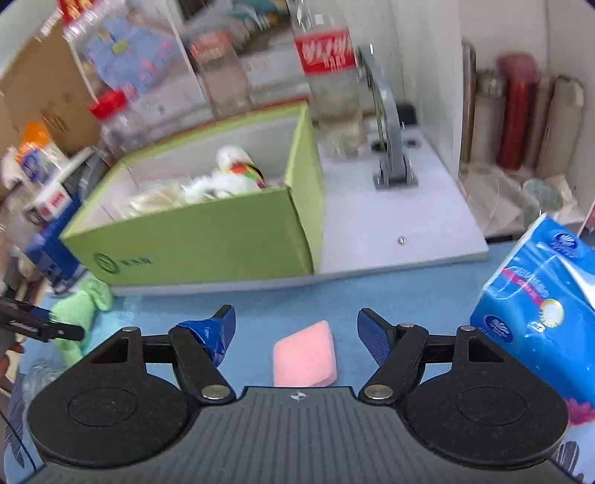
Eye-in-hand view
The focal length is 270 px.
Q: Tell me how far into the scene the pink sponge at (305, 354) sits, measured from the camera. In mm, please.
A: 176 millimeters.
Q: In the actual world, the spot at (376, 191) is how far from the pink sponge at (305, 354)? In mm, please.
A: 177 millimeters.
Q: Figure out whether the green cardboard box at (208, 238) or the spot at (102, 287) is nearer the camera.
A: The green cardboard box at (208, 238).
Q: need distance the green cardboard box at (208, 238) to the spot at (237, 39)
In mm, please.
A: 326 millimeters.
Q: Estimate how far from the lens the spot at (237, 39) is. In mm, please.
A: 325 millimeters.
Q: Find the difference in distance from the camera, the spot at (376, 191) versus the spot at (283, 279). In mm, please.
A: 44 millimeters.
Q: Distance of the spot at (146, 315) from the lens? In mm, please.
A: 254 millimeters.
